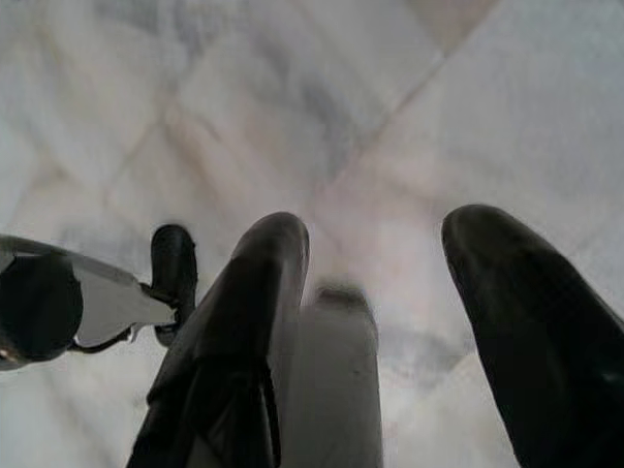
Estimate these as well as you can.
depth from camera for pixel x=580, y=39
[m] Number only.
0.60
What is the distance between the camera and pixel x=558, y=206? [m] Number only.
0.61
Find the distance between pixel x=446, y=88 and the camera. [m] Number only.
0.62
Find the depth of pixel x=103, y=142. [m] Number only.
0.67
